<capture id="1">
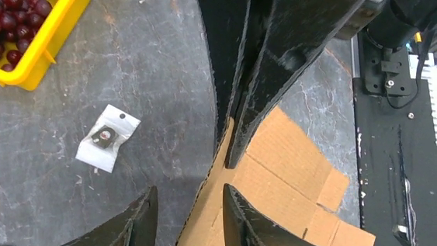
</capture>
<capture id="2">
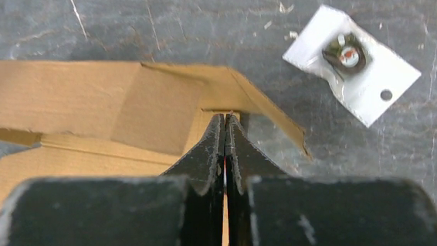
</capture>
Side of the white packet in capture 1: left.
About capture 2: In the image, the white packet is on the right.
